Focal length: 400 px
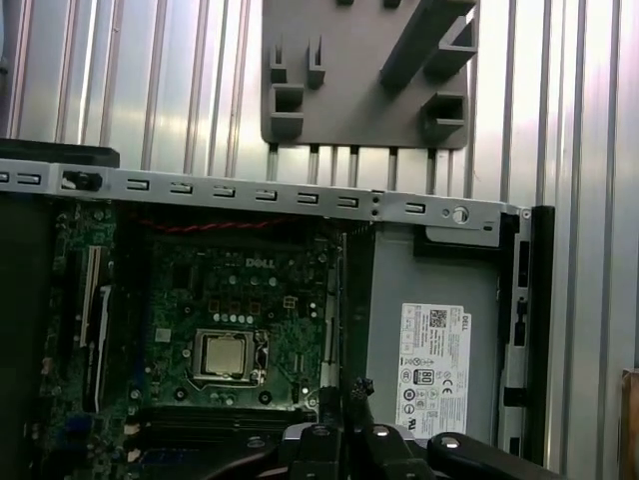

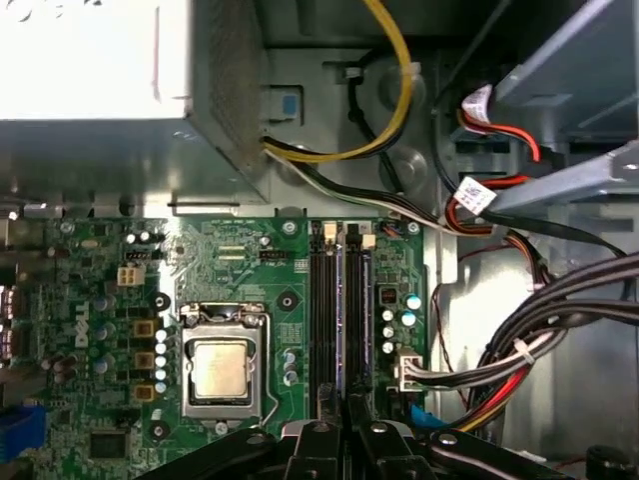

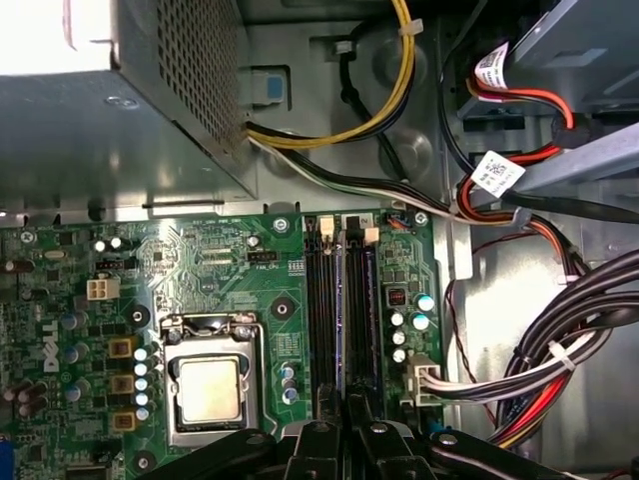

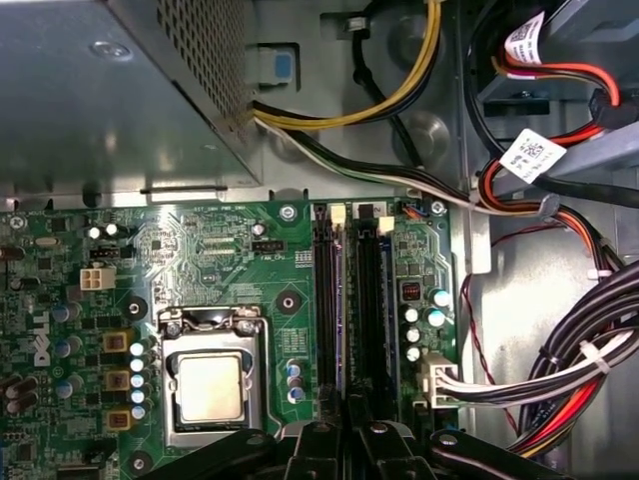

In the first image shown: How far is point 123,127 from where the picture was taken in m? Point 123,127 sits about 0.369m away.
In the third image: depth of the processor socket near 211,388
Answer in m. Approximately 0.197m.
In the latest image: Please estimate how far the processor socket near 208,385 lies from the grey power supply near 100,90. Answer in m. The distance is about 0.143m.
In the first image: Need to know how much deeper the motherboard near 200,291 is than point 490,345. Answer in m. The gap is 0.122m.
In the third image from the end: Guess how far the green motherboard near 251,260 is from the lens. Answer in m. Roughly 0.233m.
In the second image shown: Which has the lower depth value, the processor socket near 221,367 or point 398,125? point 398,125
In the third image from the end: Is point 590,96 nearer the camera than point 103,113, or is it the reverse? Going with point 103,113.
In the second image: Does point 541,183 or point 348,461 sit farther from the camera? That's point 541,183.
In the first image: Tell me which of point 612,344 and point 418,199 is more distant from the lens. Point 612,344 is the farther one.
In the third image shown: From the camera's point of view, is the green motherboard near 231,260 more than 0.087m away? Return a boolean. true
